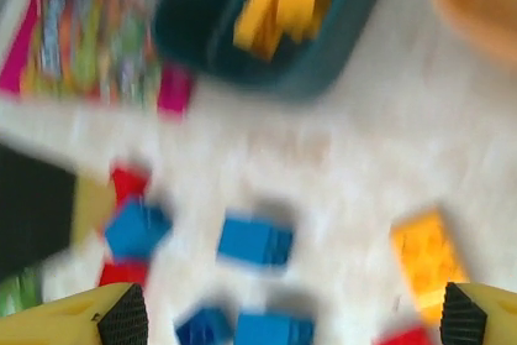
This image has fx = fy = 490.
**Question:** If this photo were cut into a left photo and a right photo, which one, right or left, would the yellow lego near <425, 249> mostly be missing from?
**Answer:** Left

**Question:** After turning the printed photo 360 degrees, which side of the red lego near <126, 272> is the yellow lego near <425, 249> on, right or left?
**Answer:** Right

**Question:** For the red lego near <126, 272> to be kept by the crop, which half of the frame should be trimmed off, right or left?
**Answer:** Right

